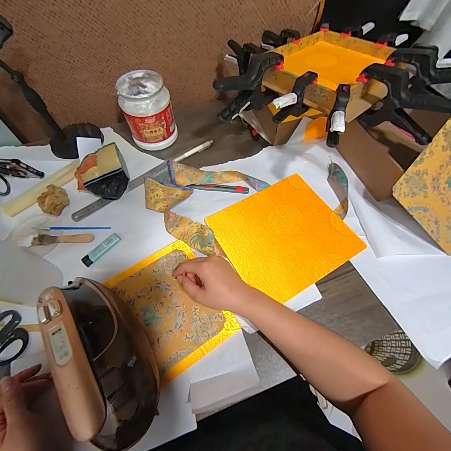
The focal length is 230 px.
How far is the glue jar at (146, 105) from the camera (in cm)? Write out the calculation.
Edges: (137, 69), (155, 151)
Actual size ≈ 20.0 cm
Size in the image = √((155 - 137)² + (151 - 69)²) = 84 px
Depth = focal length · actual size / size in the image = 230 · 20.0 / 84 = 54.8 cm
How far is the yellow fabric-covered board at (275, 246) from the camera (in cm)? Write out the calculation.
Edges: (235, 270), (328, 206)
Actual size ≈ 23.1 cm
Size in the image = √((328 - 235)² + (270 - 206)²) = 113 px
Depth = focal length · actual size / size in the image = 230 · 23.1 / 113 = 47.0 cm
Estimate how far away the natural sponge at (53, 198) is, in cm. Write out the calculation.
Edges: (64, 189), (43, 212)
Actual size ≈ 6.6 cm
Size in the image = √((64 - 43)² + (212 - 189)²) = 31 px
Depth = focal length · actual size / size in the image = 230 · 6.6 / 31 = 49.0 cm
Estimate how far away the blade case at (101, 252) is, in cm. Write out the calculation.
Edges: (84, 264), (118, 235)
Actual size ≈ 8.7 cm
Size in the image = √((118 - 84)² + (264 - 235)²) = 45 px
Depth = focal length · actual size / size in the image = 230 · 8.7 / 45 = 44.5 cm
